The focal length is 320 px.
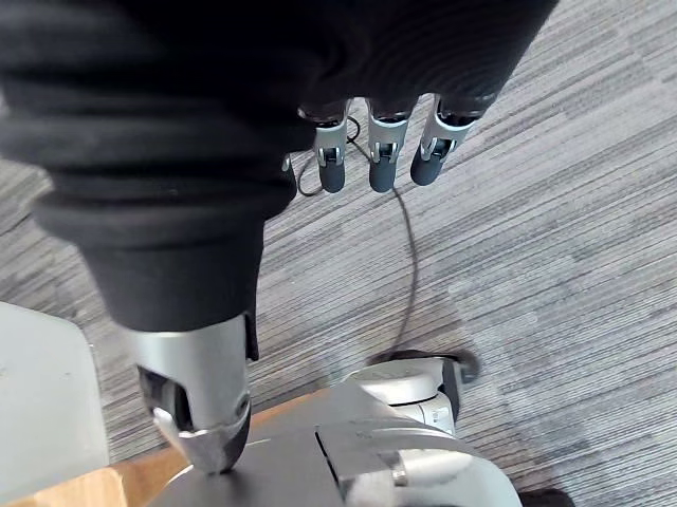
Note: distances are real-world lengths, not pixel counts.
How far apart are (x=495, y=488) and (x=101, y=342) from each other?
1013 millimetres

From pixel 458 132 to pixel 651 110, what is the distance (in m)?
0.662

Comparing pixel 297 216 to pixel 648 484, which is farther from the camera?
pixel 297 216

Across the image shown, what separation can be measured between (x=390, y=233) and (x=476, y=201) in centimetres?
16.7

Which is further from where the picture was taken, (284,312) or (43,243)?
(43,243)

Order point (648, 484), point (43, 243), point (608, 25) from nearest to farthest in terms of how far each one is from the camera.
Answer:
point (648, 484) < point (608, 25) < point (43, 243)

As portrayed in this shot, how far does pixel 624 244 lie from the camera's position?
1.646 feet

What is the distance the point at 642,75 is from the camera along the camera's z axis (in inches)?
21.29

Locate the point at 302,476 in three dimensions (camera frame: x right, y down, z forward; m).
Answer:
(-0.011, 0.080, 0.121)

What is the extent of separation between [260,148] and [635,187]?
69.3cm

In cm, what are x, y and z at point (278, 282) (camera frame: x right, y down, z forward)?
(-11.4, 3.8, 70.7)

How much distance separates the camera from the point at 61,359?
71.6 centimetres

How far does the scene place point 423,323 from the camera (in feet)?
1.901

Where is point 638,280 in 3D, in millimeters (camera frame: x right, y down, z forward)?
(475, 23, 487)

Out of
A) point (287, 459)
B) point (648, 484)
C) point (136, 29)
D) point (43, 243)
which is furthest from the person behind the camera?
point (43, 243)

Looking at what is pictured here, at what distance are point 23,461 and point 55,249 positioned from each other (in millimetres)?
725

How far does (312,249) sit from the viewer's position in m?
0.694

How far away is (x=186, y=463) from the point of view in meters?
0.286

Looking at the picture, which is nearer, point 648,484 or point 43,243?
point 648,484

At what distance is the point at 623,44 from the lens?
1.840 ft

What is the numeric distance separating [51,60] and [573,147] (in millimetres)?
718

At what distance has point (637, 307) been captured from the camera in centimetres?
48.0

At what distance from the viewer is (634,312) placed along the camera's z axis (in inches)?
18.90
